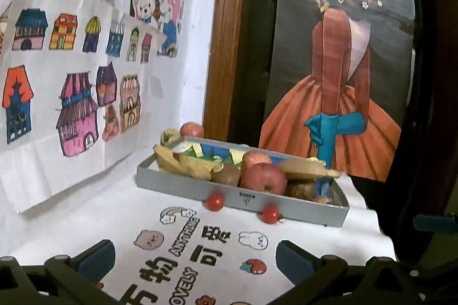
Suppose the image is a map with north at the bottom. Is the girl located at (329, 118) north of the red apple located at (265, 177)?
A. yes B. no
B

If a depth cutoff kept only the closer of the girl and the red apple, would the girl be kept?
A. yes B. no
B

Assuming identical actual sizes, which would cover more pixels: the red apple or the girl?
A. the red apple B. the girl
A

